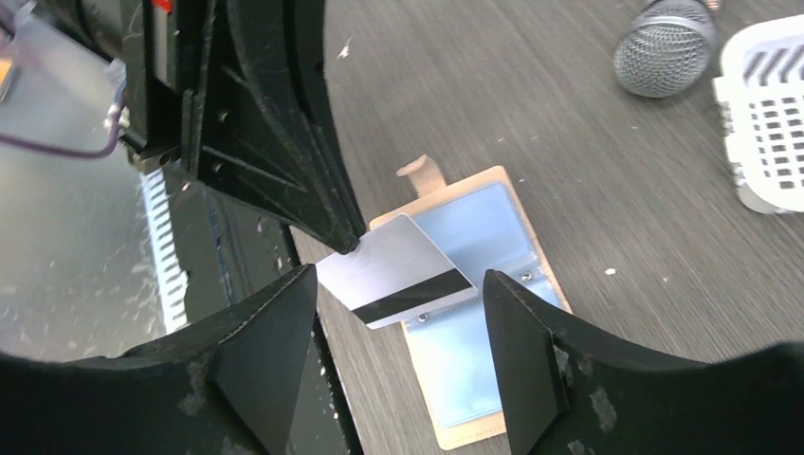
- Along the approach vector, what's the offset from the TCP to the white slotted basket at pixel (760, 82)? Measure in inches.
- 5.6 inches
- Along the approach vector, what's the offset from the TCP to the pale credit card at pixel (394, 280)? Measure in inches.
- 1.0 inches
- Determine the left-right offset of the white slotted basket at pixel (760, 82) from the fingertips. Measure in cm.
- right: 21.8 centimeters
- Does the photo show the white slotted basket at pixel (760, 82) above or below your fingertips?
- above
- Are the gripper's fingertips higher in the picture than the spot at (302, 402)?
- yes
